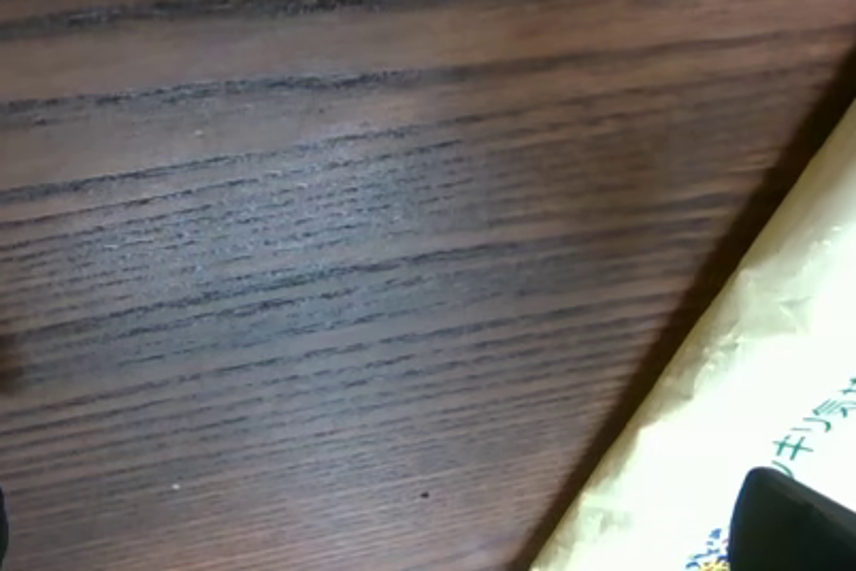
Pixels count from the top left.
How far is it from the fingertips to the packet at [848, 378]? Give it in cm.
8.8
